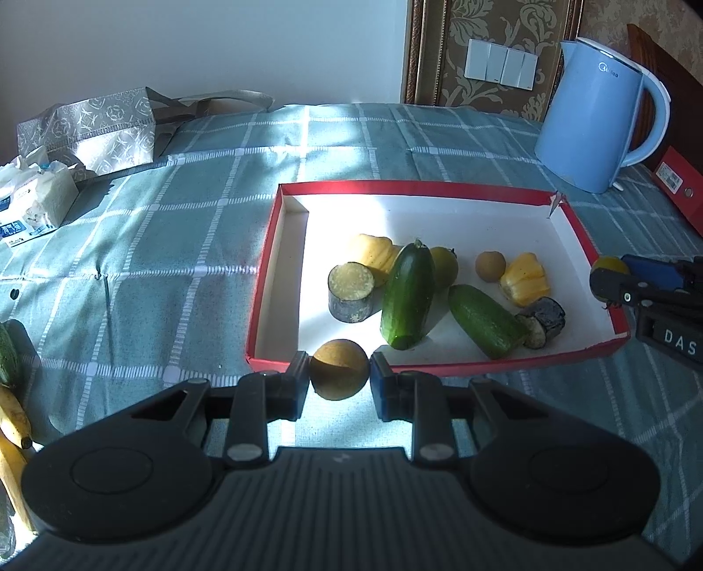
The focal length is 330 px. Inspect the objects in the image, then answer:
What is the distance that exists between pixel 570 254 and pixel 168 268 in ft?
1.36

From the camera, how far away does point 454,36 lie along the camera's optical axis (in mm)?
480

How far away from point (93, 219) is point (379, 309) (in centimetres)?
37.9

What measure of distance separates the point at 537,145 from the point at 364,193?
0.36 metres

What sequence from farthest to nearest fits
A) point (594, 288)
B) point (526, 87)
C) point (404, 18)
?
point (526, 87) → point (404, 18) → point (594, 288)

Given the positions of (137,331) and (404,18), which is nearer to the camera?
(137,331)

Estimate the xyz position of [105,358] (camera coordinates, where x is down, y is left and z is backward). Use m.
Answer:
(0.068, 0.200, -0.219)

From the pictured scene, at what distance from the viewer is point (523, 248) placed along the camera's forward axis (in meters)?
0.30

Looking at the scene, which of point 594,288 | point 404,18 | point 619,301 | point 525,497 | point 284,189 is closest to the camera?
point 525,497

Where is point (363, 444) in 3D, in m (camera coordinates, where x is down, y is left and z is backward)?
(0.108, -0.015, -0.192)

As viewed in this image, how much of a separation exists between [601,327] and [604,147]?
30.4 cm

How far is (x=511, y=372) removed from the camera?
0.22 meters

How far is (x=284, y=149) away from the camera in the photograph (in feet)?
1.36

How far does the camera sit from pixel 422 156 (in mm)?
409

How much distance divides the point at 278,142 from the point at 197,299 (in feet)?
0.90

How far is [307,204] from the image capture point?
1.061 ft

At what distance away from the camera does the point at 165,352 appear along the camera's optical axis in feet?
0.74

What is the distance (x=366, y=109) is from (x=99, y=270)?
478 millimetres

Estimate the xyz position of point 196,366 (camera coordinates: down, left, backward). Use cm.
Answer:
(6.5, 10.7, -22.1)

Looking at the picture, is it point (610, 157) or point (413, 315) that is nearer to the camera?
point (413, 315)

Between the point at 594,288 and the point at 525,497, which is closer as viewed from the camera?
the point at 525,497

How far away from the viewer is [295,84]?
0.58 metres

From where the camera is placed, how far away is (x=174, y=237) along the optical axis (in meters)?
0.31
